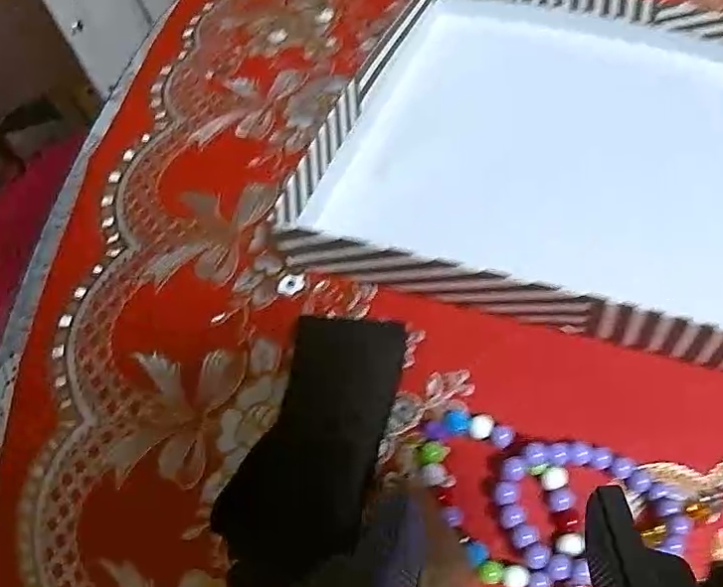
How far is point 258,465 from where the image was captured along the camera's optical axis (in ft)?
0.722

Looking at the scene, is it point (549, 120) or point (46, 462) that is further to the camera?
point (549, 120)

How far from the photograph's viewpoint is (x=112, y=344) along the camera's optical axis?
311 mm

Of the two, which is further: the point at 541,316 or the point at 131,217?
the point at 131,217

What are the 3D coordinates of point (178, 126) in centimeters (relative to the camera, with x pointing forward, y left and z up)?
(39.4, 12.8, 11.3)

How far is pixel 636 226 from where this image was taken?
0.275 metres

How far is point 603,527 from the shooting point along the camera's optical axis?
9.6 cm

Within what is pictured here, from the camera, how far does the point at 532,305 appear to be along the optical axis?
0.804ft

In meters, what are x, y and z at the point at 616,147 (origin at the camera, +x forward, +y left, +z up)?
(0.304, -0.134, 0.082)

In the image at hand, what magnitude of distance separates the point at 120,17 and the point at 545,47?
28.47 inches

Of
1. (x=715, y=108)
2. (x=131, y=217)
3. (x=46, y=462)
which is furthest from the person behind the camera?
(x=131, y=217)

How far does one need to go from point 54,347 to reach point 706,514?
340mm

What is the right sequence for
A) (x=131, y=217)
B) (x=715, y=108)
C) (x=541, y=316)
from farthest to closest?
(x=131, y=217) > (x=715, y=108) > (x=541, y=316)

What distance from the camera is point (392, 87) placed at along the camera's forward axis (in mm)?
361

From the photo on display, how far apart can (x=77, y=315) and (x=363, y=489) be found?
20.9 cm

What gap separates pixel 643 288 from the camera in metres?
0.258

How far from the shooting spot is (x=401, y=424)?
25.2cm

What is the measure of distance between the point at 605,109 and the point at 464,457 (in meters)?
0.215

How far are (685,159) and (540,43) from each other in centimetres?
12.9

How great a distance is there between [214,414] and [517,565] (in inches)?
5.91

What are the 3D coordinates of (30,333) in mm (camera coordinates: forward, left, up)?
(331, 203, -19)

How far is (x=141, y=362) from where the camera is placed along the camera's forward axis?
0.985 ft

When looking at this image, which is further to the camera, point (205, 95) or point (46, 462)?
point (205, 95)
